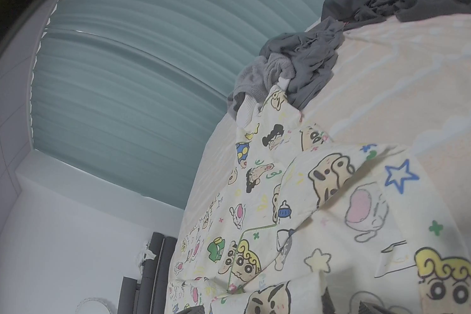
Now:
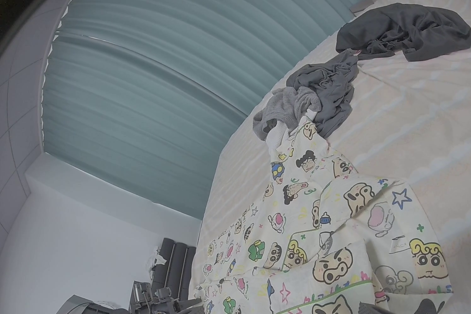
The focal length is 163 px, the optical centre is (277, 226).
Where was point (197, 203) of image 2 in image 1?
[183, 194]
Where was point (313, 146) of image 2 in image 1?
[282, 118]
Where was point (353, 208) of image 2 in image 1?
[322, 194]
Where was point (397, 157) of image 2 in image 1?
[392, 118]
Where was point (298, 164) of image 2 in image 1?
[265, 143]
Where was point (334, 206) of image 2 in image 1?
[295, 192]
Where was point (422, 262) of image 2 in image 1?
[435, 294]
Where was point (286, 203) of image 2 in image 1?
[248, 191]
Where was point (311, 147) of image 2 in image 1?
[280, 119]
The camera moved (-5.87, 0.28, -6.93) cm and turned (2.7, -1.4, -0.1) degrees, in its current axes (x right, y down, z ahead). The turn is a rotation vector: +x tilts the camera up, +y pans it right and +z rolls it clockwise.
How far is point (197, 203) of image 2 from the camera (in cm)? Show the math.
In image 1: (183, 194)
Lens distortion: too large to triangulate
Estimated depth ≈ 213.1 cm
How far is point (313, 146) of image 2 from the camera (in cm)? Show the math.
In image 1: (282, 118)
Lens distortion: too large to triangulate
Estimated depth ≈ 30.1 cm
